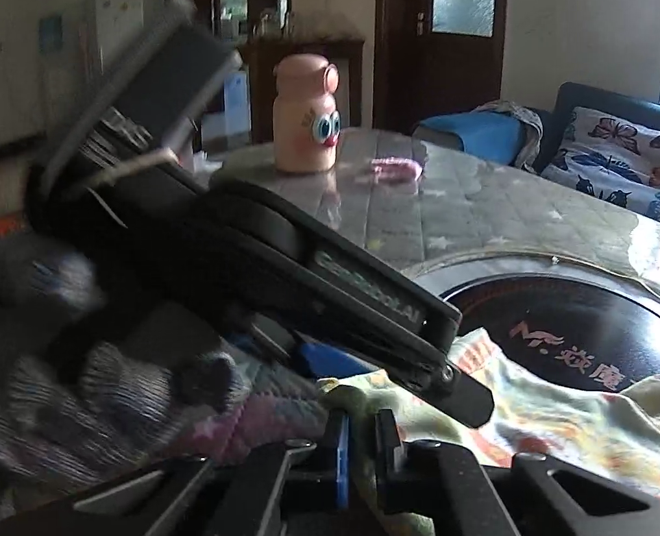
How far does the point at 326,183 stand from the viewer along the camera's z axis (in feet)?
2.002

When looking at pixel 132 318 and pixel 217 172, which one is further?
pixel 217 172

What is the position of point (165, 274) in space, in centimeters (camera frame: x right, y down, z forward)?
(-5.3, 0.1, 14.9)

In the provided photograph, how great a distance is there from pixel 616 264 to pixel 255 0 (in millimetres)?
3872

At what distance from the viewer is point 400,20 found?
267.4 cm

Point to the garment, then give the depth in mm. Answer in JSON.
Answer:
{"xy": [585, 427], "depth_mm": 220}

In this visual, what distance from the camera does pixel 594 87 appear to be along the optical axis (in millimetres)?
1778

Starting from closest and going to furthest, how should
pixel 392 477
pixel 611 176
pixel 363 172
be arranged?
pixel 392 477
pixel 363 172
pixel 611 176

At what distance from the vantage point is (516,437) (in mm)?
220

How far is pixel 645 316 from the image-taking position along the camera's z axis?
0.342 meters

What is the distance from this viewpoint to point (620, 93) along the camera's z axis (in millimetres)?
1700

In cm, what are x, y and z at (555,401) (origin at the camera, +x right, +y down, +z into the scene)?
(12.7, 7.4, 24.3)

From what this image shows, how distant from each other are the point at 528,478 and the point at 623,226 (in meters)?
0.544

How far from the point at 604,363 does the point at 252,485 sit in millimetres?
305

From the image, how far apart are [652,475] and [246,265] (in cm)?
21.5

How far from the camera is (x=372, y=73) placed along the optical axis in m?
2.797

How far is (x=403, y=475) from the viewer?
3.62 inches

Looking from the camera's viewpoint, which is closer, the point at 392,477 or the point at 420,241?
the point at 392,477

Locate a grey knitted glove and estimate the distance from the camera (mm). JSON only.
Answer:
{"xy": [86, 394], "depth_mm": 135}
